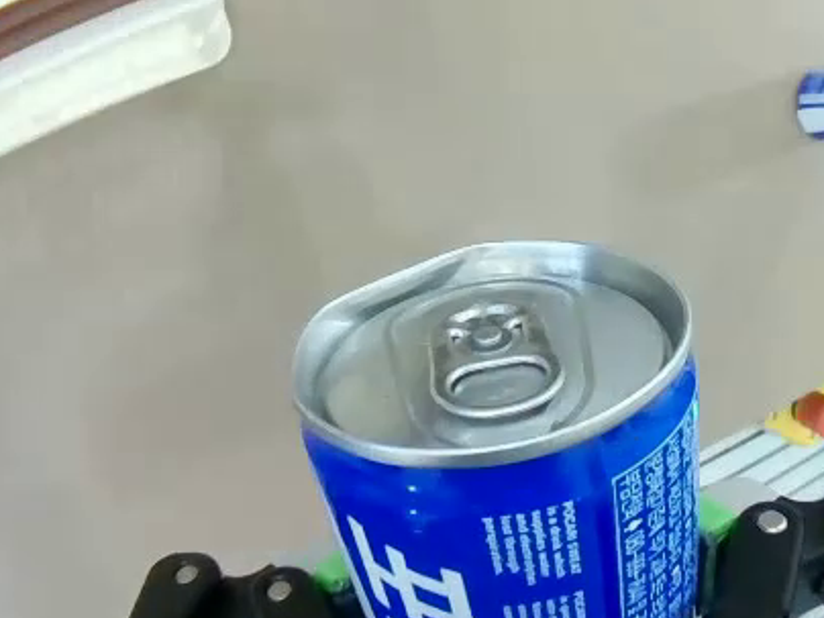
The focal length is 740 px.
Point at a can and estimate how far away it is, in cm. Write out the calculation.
Pixel: (496, 398)
Edges: (323, 492), (697, 455)
Size in the image = √((697 - 323)² + (492 - 455)²) = 376 px
True size ≈ 4.8 cm
Depth = focal length · true size / size in the image = 740 · 4.8 / 376 = 9.4 cm
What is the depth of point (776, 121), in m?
0.479
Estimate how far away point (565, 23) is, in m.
0.425
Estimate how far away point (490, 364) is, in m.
0.092
